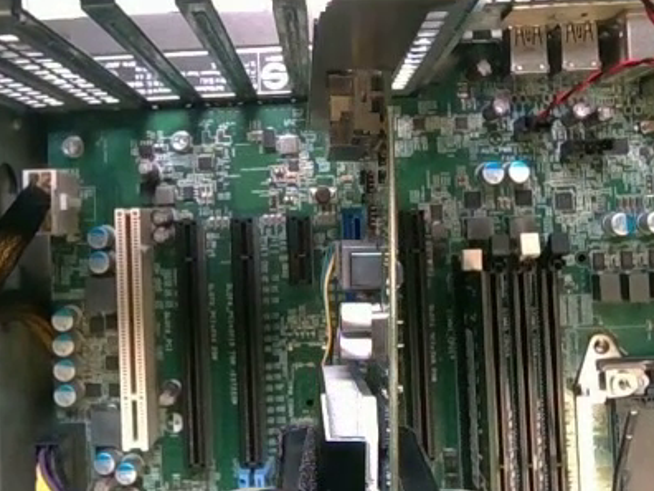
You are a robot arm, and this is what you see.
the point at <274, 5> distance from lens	14.0 centimetres
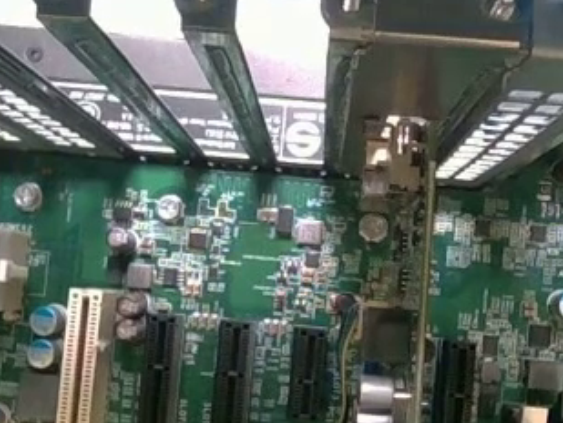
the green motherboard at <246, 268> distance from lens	20.6 centimetres
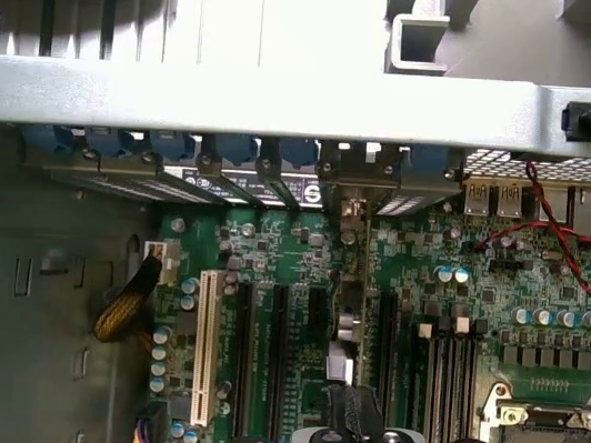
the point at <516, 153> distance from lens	12.2 centimetres
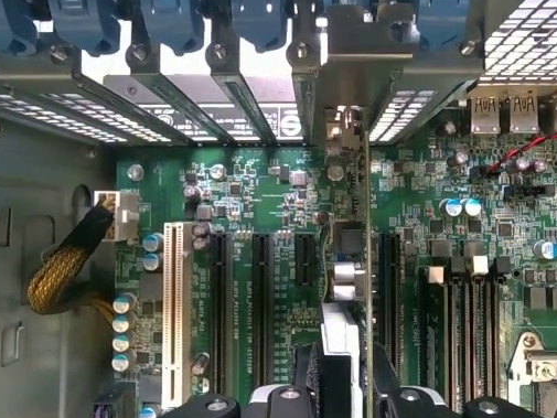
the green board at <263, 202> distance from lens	21.7 centimetres
